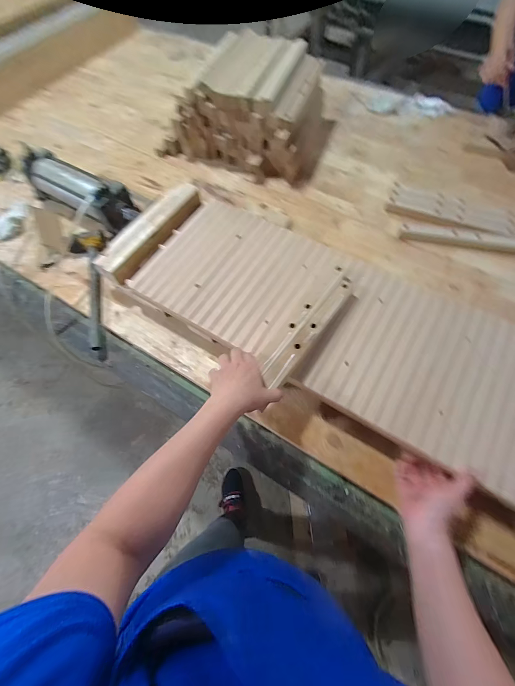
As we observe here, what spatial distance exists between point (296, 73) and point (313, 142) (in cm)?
16.6

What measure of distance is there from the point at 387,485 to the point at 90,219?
88.0 cm

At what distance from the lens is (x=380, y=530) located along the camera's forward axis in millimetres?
522

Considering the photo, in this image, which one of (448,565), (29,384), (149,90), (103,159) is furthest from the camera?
(29,384)

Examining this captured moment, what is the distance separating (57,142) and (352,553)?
176.7 cm

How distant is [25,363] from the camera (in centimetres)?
151.5

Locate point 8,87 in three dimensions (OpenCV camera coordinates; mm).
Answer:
(-880, -904, 1069)

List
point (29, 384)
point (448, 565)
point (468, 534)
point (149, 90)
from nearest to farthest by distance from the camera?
point (448, 565) < point (468, 534) < point (149, 90) < point (29, 384)

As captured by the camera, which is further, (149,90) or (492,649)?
(149,90)

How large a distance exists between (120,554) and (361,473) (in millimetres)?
409

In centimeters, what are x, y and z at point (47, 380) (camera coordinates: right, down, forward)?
(-101.0, 18.1, 145.2)

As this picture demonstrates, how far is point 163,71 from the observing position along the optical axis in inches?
47.00

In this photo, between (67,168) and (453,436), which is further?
(67,168)

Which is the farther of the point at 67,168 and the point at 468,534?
the point at 67,168

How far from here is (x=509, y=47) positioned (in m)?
0.879

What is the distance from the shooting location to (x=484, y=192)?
2.681 feet

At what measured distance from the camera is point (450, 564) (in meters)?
0.383

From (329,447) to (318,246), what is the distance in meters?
0.435

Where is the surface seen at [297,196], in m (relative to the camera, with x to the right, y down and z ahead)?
(0.114, -0.412, 0.850)

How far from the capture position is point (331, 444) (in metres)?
0.564

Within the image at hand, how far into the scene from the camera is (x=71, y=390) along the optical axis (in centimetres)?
144.6

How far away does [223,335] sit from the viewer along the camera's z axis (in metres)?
0.598

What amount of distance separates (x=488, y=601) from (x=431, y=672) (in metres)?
0.234
